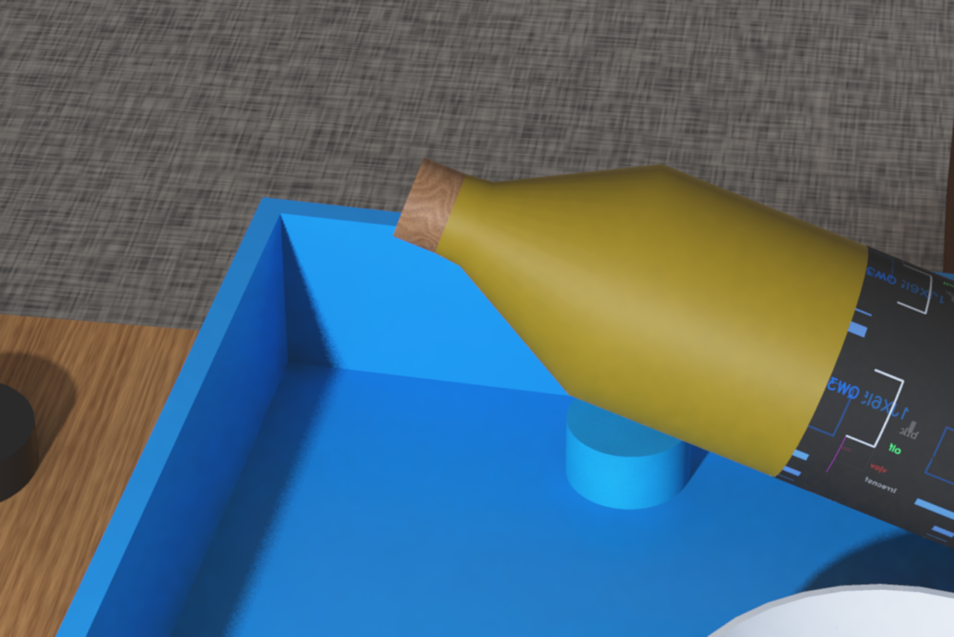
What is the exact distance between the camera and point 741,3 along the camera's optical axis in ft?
10.984

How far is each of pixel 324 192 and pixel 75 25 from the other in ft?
1.385

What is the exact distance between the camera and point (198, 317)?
2892 mm

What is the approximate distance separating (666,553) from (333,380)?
16.7 centimetres

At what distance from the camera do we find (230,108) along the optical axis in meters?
3.184

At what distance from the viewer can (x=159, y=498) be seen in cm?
109.7

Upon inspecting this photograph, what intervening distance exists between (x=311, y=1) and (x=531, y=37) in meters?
0.246

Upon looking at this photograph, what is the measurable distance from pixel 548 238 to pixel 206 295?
6.100 ft

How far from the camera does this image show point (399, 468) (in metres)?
1.211

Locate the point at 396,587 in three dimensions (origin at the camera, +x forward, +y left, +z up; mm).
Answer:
(1154, 30, -98)

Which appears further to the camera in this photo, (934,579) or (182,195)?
(182,195)

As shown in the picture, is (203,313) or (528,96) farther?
(528,96)

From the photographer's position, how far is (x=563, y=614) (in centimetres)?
114.1

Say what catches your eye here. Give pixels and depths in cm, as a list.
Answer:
- cylinder [622,459]: 117.6 cm

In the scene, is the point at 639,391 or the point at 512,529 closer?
the point at 639,391

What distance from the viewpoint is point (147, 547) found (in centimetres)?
108.9

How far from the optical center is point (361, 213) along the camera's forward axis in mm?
1224

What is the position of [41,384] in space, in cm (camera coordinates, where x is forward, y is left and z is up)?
(126.1, 17.4, -2.6)
